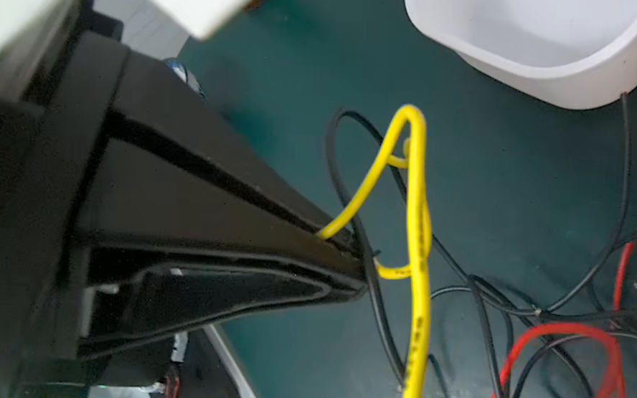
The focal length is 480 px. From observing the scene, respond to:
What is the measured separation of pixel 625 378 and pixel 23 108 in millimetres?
257

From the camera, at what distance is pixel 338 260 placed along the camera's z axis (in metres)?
0.137

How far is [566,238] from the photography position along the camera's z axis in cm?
25.6

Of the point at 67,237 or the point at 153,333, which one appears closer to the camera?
the point at 67,237

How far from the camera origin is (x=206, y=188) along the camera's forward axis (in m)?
0.115

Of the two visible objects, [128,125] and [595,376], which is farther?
[595,376]

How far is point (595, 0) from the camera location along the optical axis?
280 millimetres

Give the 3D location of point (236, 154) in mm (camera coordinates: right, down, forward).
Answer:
(-19, -11, 126)

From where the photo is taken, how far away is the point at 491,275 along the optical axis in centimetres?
28.2

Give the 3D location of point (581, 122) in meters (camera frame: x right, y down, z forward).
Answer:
(0.160, -0.043, 0.268)

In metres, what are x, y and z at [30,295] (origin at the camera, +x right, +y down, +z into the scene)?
(-0.044, 0.014, 0.086)

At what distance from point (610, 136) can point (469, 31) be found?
0.405 ft

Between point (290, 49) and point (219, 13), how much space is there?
1.457ft

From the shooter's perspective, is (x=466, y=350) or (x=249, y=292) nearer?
(x=249, y=292)

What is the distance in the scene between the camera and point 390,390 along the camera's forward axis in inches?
12.13

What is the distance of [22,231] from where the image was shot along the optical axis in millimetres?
91

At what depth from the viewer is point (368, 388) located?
12.61 inches

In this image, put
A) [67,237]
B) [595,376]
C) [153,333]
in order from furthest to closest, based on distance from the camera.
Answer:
[595,376]
[153,333]
[67,237]

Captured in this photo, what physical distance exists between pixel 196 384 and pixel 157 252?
0.343 m

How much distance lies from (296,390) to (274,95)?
26.0 centimetres

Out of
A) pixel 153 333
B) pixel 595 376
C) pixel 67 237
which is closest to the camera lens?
pixel 67 237

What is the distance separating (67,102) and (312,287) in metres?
0.074

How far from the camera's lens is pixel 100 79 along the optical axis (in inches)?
4.39
